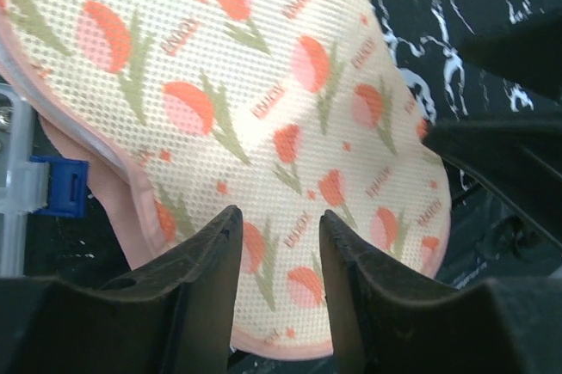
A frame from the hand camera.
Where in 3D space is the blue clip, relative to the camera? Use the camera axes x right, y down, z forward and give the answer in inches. (-3.9, 0.0, 6.6)
